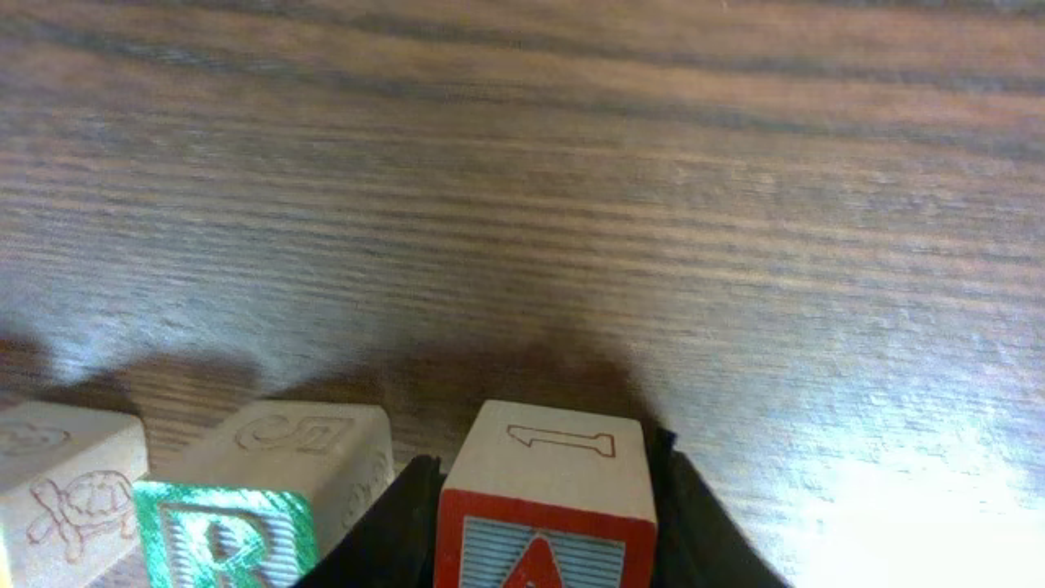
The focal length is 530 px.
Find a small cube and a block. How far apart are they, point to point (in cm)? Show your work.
Small cube: pixel (252, 507), depth: about 7.9 cm
Block: pixel (546, 500), depth: about 7.1 cm
Offset in the image plane: about 4.4 cm
Depth offset = 7.9 - 7.1 = 0.8 cm
Distance = sqrt(offset in the image plane^2 + depth offset^2) = sqrt(4.4^2 + 0.8^2) = 4.5 cm
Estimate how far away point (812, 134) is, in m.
0.08
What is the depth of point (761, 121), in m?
0.09
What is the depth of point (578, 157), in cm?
9.0
